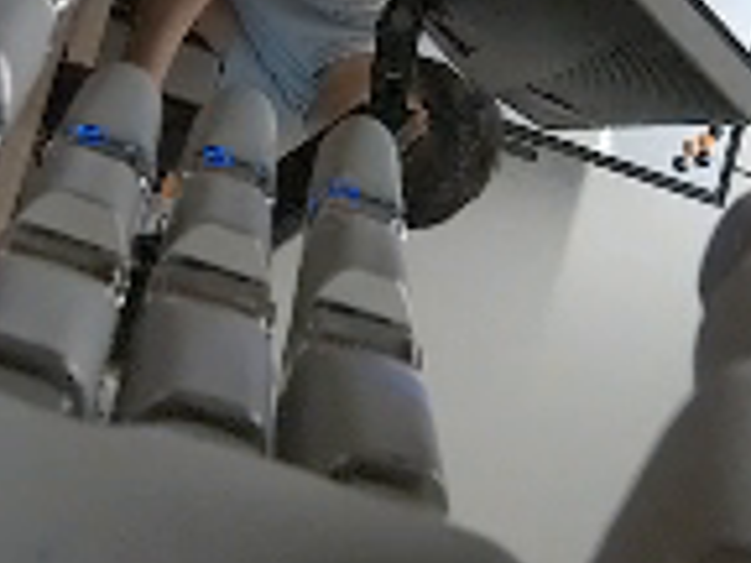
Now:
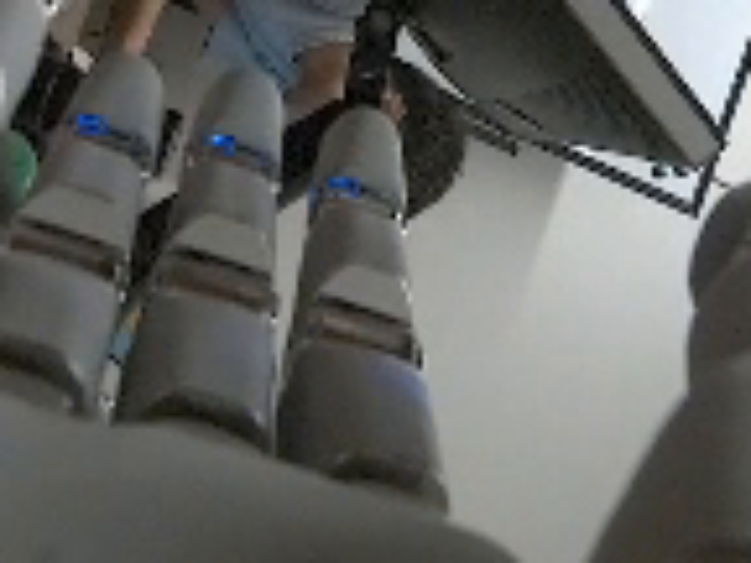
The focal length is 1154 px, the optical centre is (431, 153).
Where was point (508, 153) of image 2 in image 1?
[530, 161]
